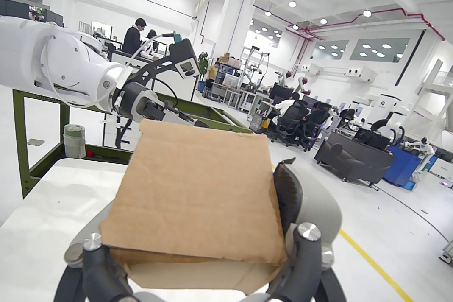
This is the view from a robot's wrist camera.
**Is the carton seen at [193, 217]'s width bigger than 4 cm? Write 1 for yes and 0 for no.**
1

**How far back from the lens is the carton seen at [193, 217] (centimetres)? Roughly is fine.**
approximately 9 cm

